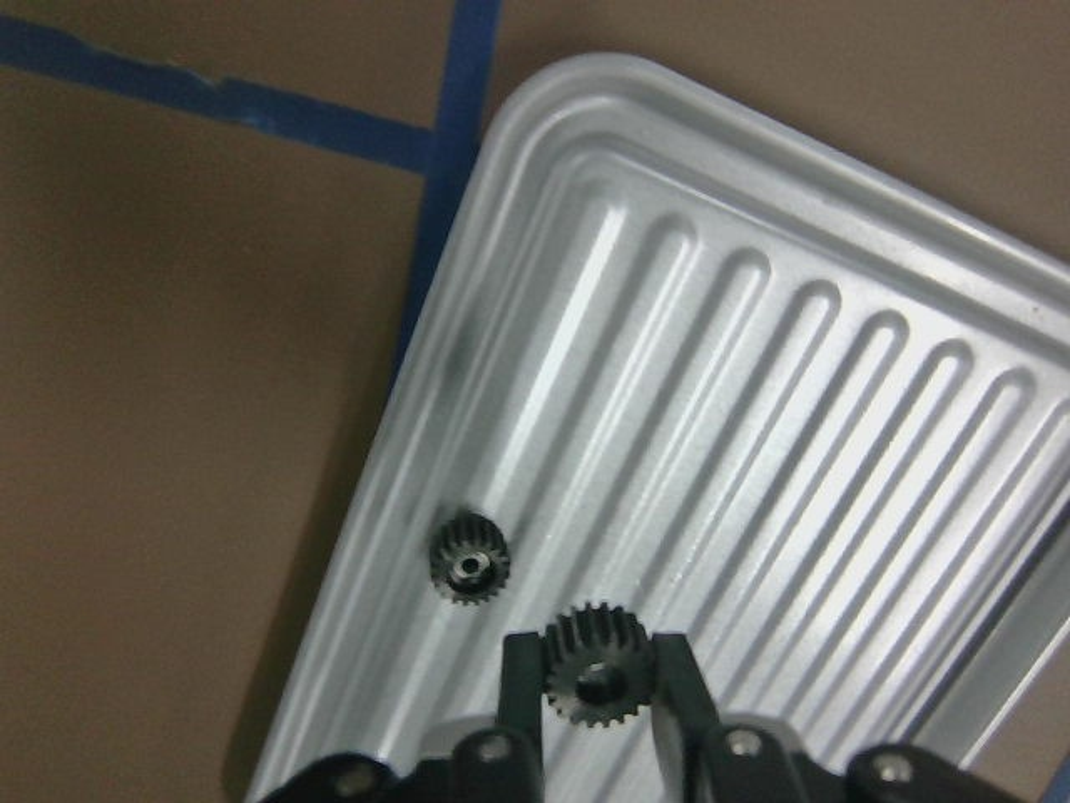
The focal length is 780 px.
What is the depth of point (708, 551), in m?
0.22
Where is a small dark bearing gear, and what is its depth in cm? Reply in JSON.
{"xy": [599, 656], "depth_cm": 13.9}
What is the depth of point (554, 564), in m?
0.22
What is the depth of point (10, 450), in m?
0.20
